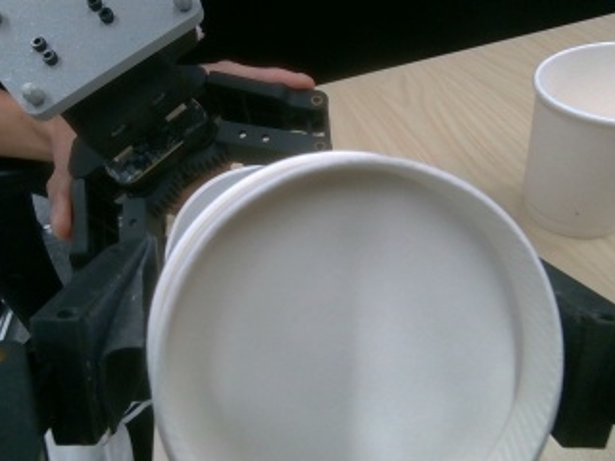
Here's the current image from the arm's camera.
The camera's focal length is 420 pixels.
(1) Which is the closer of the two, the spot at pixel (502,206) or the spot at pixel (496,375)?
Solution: spot at pixel (496,375)
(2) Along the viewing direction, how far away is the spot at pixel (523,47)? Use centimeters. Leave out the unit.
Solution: 45.5
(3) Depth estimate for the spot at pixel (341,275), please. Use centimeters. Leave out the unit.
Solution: 7.4
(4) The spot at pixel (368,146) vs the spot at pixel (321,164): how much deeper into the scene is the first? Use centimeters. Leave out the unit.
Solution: 30.5
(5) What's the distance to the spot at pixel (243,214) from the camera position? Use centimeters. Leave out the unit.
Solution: 6.9
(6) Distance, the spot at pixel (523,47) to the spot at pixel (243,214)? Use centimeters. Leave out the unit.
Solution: 49.0
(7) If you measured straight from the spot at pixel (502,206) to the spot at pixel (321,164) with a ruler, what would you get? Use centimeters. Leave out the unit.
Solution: 27.6
